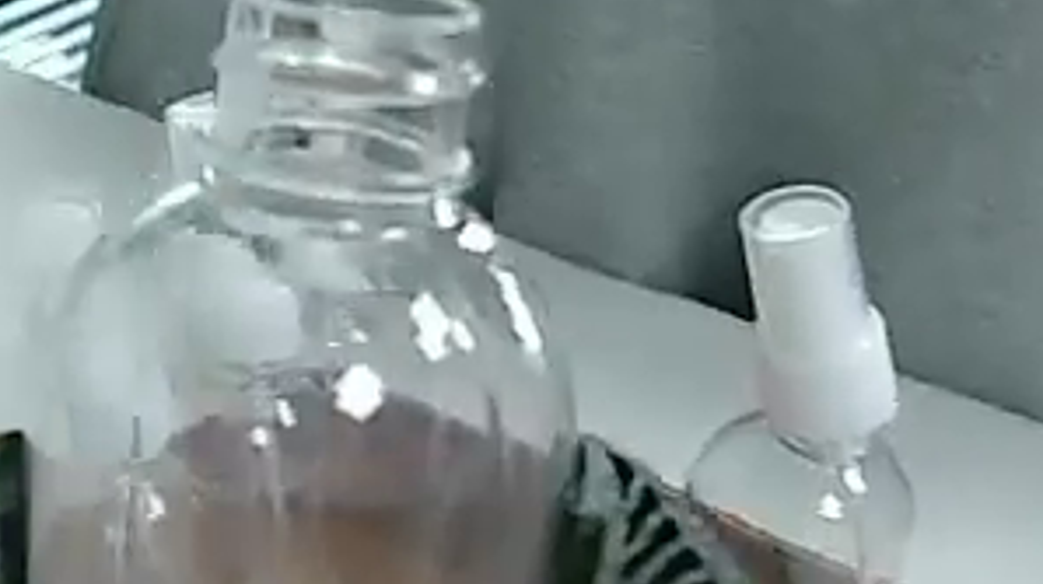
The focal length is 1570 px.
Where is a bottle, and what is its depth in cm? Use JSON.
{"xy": [306, 445], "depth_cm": 12.2}
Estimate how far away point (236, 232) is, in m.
0.12
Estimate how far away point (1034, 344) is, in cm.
49.7
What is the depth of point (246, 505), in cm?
12.3
